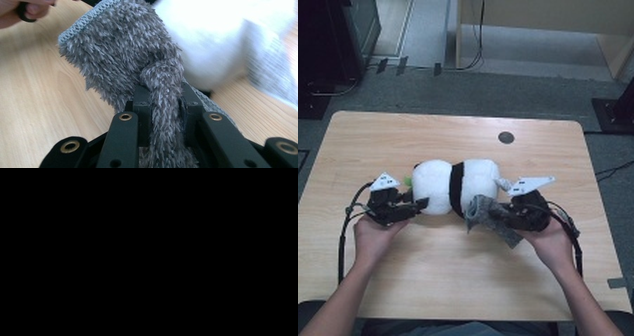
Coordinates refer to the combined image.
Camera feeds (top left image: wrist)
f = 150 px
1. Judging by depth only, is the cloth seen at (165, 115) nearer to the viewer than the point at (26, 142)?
yes
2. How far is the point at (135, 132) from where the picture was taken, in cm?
Roughly 6.0 cm from the viewpoint.
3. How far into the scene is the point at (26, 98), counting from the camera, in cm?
Maybe 22.7 cm.
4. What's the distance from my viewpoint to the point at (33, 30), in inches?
Around 11.7 in.
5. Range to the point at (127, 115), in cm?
The camera is 7.2 cm from the point at (127, 115).
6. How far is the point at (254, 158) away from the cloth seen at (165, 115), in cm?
It's about 3.9 cm.
